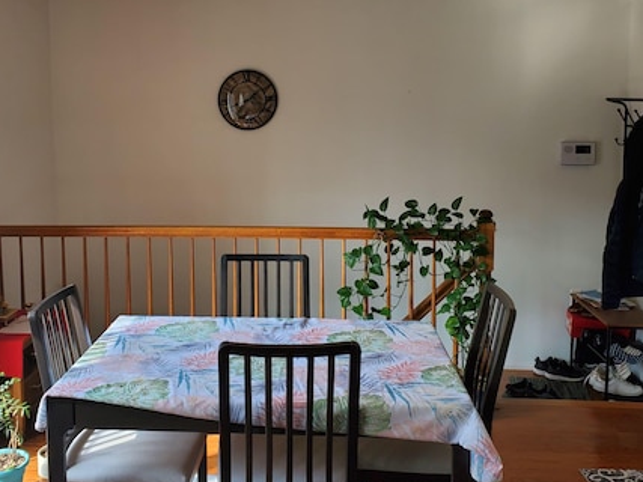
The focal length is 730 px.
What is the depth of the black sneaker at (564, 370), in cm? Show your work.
Edges: (534, 363), (586, 376)
Physical size across the view ~ 36.2 cm
Apparent size = sqrt((586 - 534)**2 + (376 - 363)**2) = 54 px
Distance = focal length * physical size / apparent size = 730 * 36.2 / 54 = 489.4 cm
